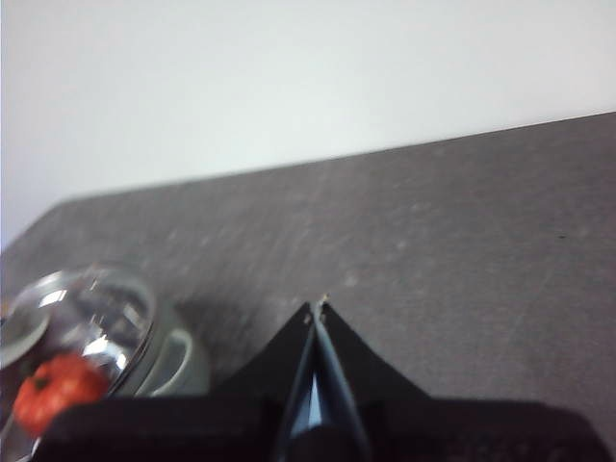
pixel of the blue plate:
can't see any blue plate
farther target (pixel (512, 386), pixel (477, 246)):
pixel (477, 246)
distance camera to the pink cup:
can't see any pink cup
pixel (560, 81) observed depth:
66.1 centimeters
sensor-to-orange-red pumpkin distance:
39.2 centimeters
